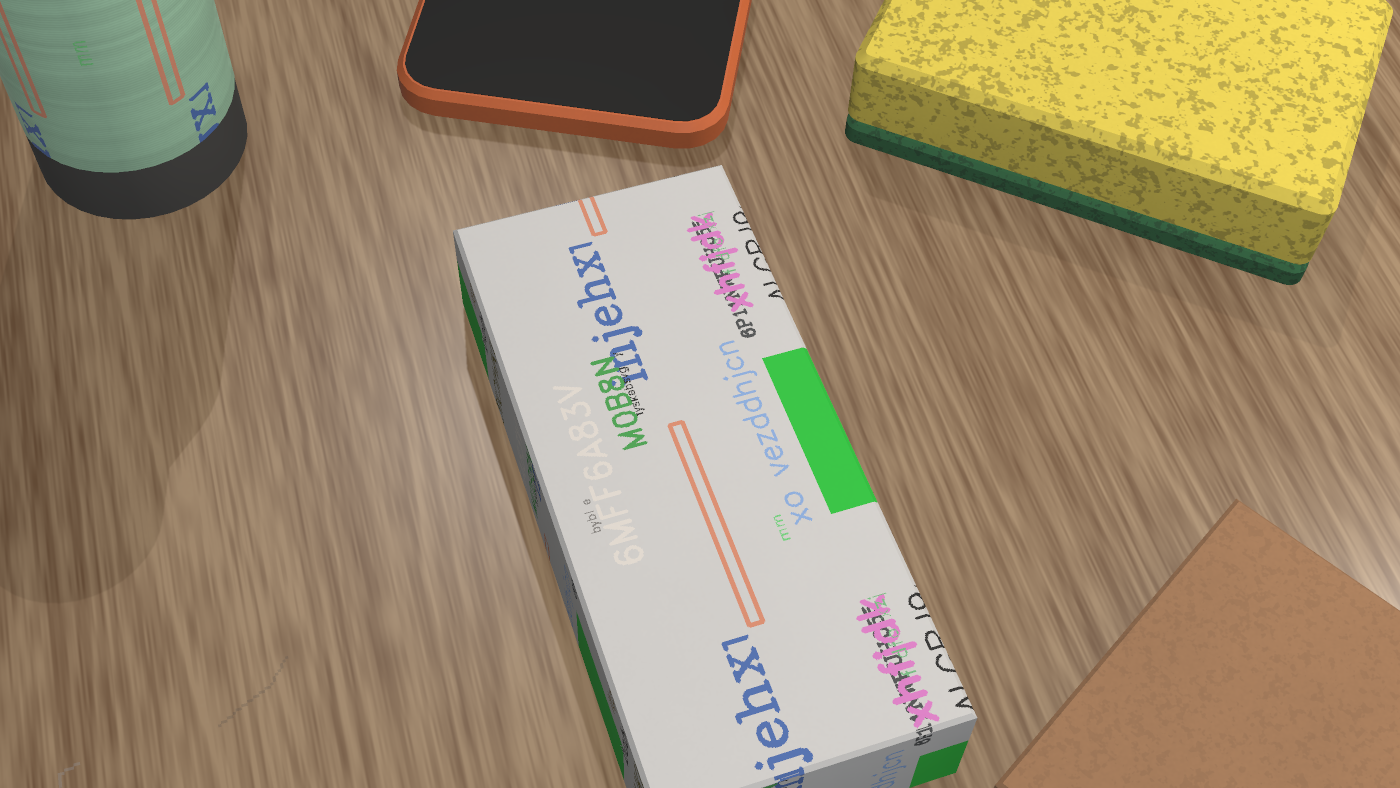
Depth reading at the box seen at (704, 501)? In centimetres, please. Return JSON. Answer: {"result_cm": 30.7}
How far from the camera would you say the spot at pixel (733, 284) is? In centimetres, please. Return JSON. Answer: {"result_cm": 33.3}
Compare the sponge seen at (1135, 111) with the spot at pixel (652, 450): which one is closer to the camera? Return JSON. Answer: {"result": "spot at pixel (652, 450)"}
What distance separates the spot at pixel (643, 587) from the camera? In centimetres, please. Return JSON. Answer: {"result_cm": 29.7}
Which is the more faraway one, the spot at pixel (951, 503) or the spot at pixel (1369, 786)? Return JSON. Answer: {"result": "spot at pixel (951, 503)"}
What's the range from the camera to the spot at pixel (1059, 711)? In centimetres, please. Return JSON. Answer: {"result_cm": 28.9}
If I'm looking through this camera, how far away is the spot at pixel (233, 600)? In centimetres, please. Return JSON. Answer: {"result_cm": 32.1}
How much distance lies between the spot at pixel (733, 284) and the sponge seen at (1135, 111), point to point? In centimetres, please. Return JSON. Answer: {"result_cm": 9.4}
